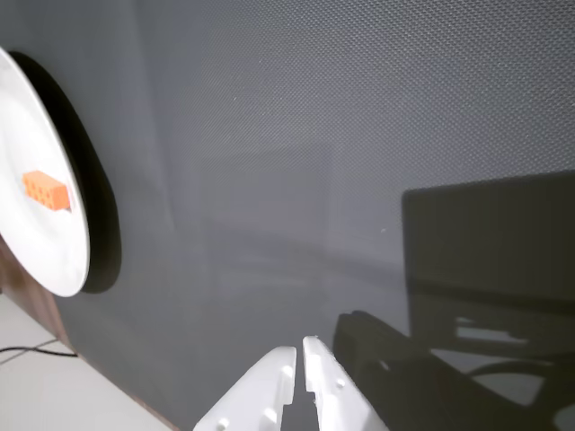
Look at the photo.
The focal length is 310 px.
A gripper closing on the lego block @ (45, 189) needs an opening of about 0.8 inches.
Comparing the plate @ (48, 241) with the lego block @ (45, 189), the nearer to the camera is the lego block.
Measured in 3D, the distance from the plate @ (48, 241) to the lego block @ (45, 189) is 3.3 inches.
